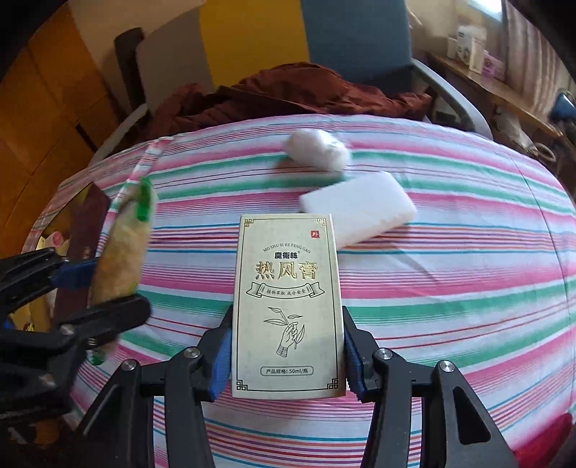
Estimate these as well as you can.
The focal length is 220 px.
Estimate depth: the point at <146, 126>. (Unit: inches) 18.1
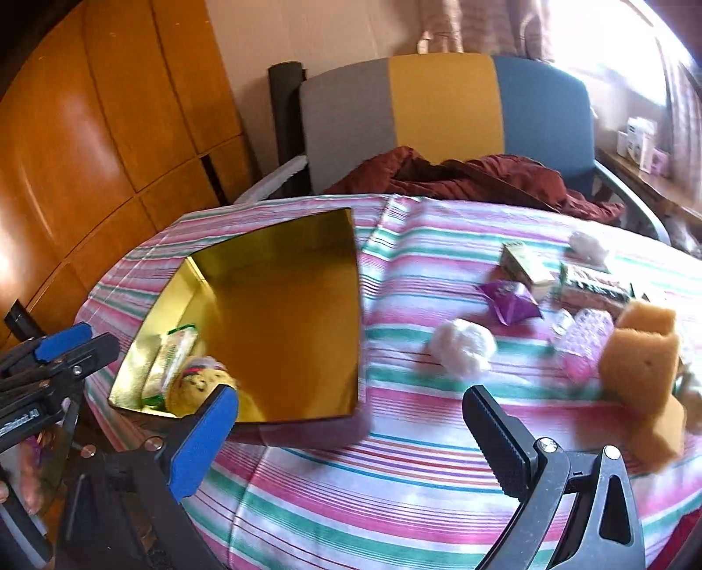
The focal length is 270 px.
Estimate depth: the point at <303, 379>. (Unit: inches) 9.3
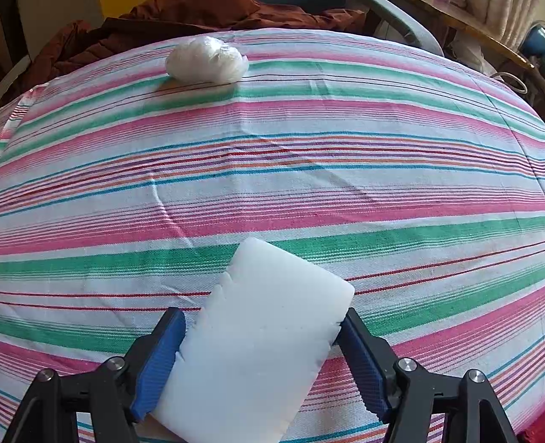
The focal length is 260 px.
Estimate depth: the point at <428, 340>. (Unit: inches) 4.4
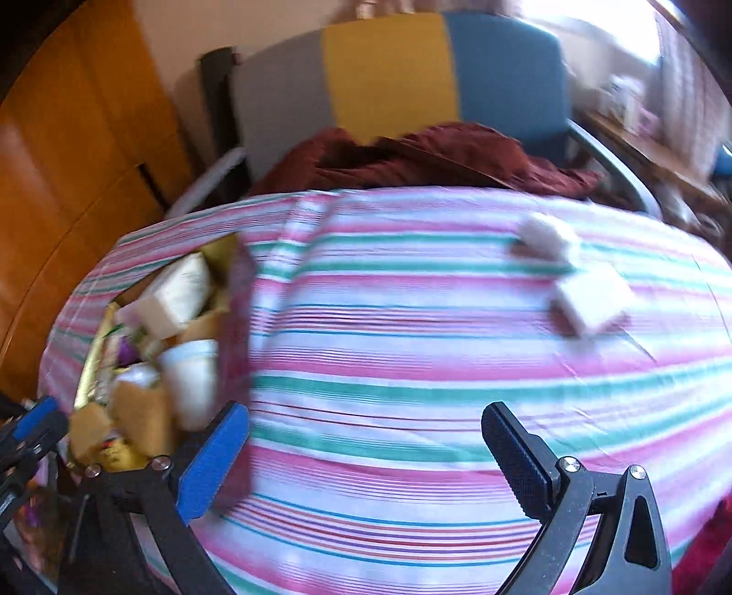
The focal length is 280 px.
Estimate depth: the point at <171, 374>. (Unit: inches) 7.1
